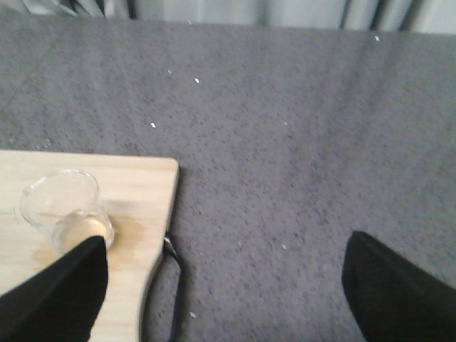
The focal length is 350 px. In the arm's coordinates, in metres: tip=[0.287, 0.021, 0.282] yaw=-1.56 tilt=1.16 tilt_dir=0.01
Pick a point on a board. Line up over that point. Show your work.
Board: at (137, 184)
Going straight down, the gripper lands: below the image
Gap right in the image ≈ -0.085 m
Gap up in the image ≈ 0.155 m
Image right, in the arm's axes = (cos(yaw), sin(yaw)) = (cos(-1.56), sin(-1.56)) = (0.011, -1.000)
Image up, in the arm's axes = (-sin(yaw), cos(yaw)) = (1.000, 0.011)
Move = gap right * image right + gap up * image up = -0.085 * (0.011, -1.000) + 0.155 * (1.000, 0.011) = (0.154, 0.087) m
Goal = tip + move = (0.287, 0.021) + (0.154, 0.087) = (0.441, 0.108) m
Length of the move = sqrt(0.154^2 + 0.087^2) = 0.177 m
Lined up before the move (within 0.02 m)? 0.177 >= 0.02, so no
